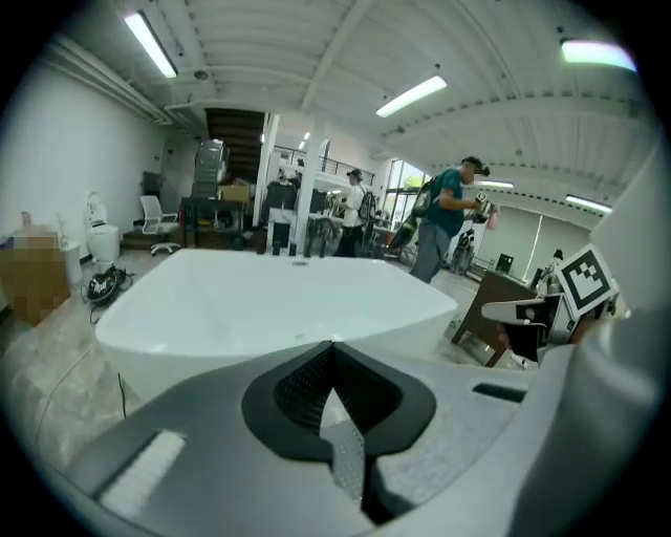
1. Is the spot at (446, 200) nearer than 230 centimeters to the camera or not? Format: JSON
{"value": true}
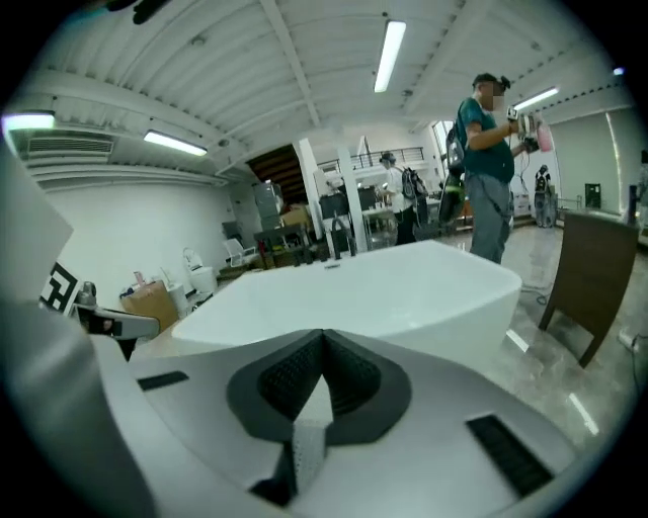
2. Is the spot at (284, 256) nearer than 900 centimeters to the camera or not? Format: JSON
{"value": true}
